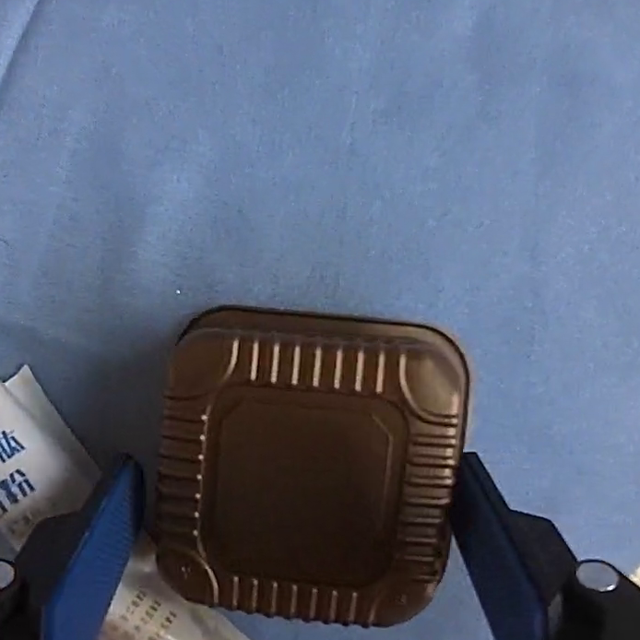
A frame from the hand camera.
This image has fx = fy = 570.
After the wrist spins the camera 360 degrees about its viewing axis, where does the white sachet located at (5, 456) appear, right or left? left
If the image is split into two equal columns numbered 0 and 1 from the right, which holds the white sachet located at (5, 456), column 1 or column 0? column 1
